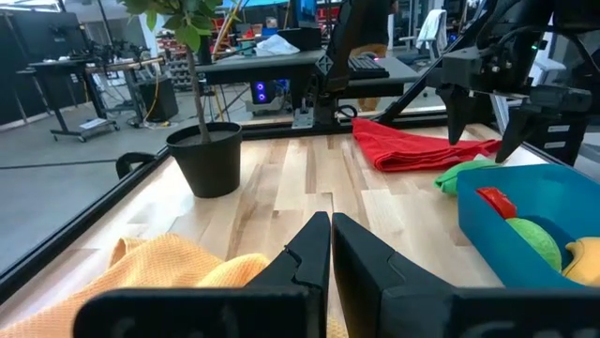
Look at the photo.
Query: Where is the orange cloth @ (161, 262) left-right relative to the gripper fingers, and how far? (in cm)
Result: About 15.9 centimetres left.
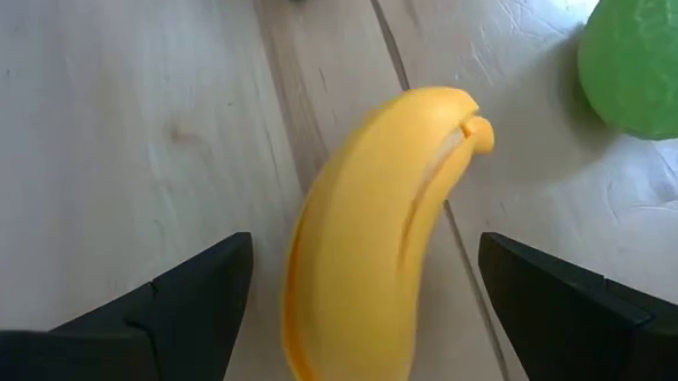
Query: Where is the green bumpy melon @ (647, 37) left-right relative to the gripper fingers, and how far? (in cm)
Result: About 7.7 centimetres right.
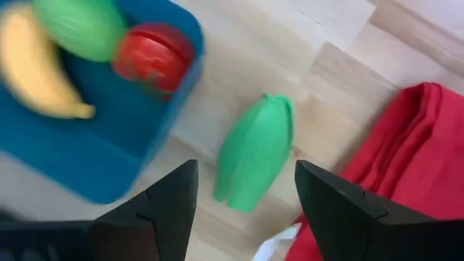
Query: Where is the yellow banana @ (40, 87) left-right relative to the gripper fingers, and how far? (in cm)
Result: About 15.3 centimetres left.
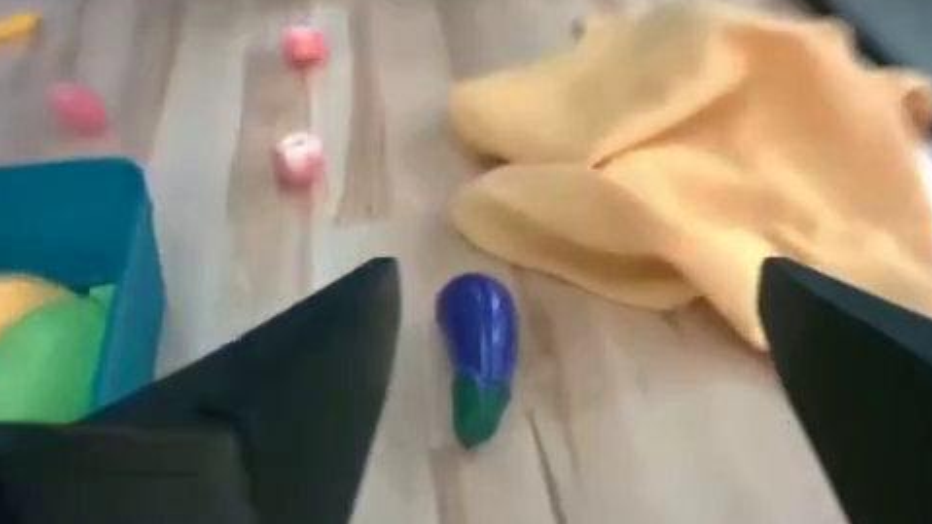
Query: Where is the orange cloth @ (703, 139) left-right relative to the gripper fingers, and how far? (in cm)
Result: About 9.1 centimetres right.
